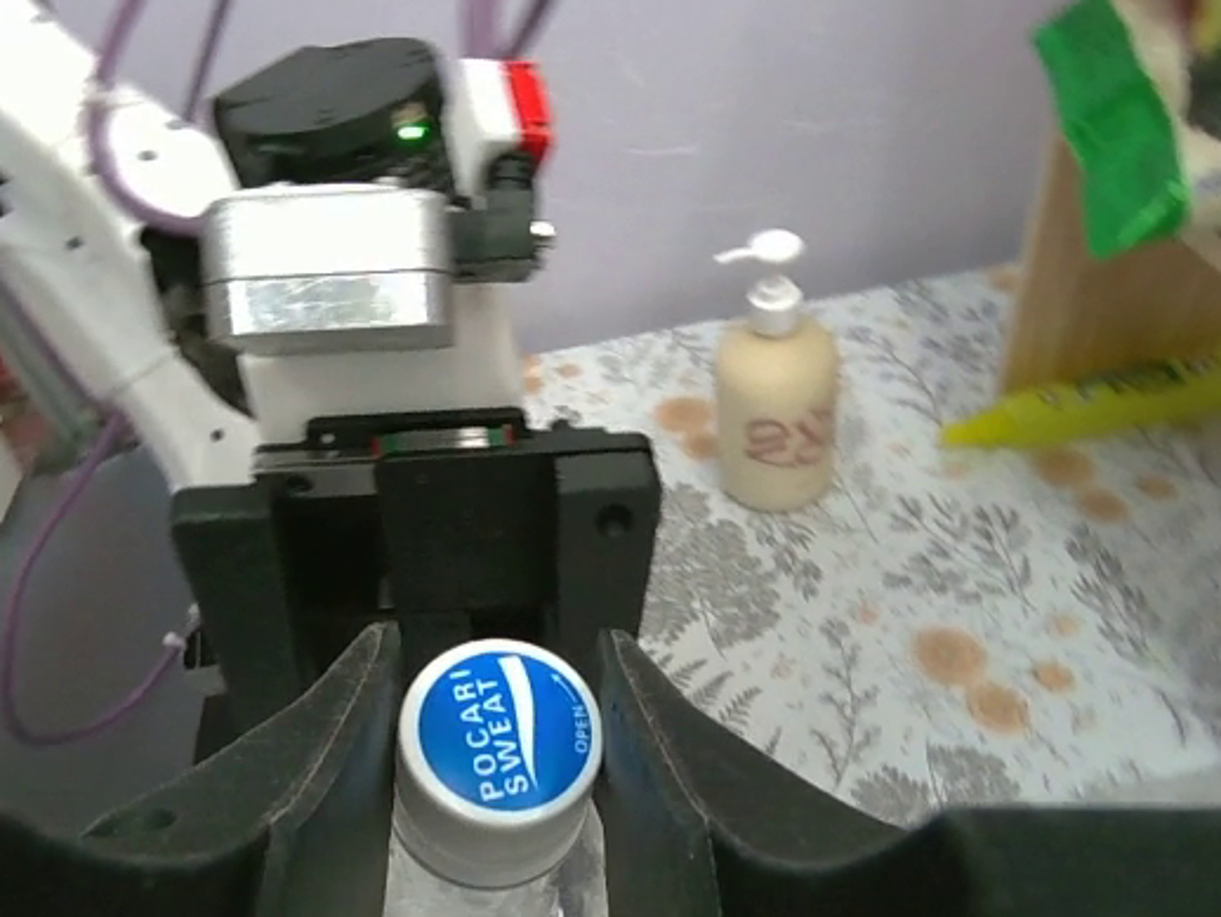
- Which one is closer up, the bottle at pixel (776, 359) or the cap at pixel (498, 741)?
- Comparing the bottle at pixel (776, 359) with the cap at pixel (498, 741), the nearer to the camera is the cap.
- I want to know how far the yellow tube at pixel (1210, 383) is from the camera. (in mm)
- The camera is separated from the yellow tube at pixel (1210, 383) by 598mm.
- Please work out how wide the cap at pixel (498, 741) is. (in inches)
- To grasp the cap at pixel (498, 741), the gripper must open about 1.1in.
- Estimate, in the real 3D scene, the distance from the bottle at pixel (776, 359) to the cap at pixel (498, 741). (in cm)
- A string stretched from the bottle at pixel (776, 359) to the cap at pixel (498, 741) would measure 48.1cm.
